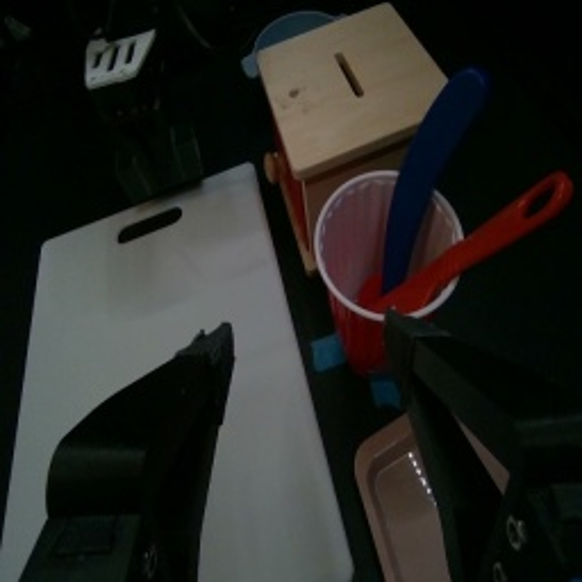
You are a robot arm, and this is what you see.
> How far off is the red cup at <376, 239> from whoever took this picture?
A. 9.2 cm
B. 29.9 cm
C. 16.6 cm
B
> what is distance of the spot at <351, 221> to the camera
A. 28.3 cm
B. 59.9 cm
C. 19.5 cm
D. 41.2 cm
A
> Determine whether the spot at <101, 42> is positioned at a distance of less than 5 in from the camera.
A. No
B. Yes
A
